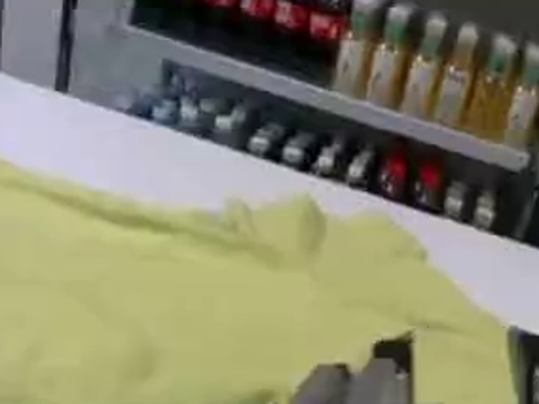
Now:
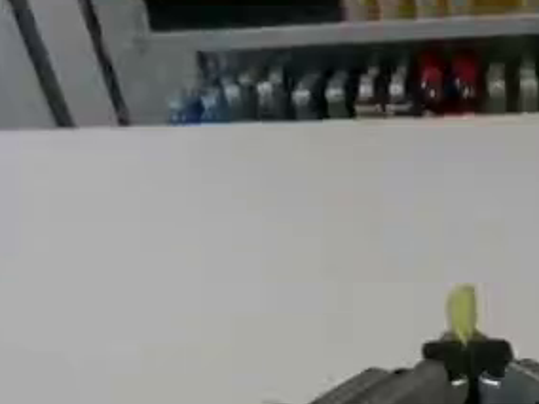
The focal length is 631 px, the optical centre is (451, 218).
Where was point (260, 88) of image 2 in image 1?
[220, 120]
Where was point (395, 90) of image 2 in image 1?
[355, 171]
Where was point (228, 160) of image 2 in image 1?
[173, 170]
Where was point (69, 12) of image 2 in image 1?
out of view
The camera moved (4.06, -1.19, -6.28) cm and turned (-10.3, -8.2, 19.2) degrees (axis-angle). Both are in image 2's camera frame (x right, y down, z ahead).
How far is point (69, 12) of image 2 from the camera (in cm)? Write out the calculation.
In image 1: out of view, so can't triangulate
Depth by eye ≈ 192.0 cm
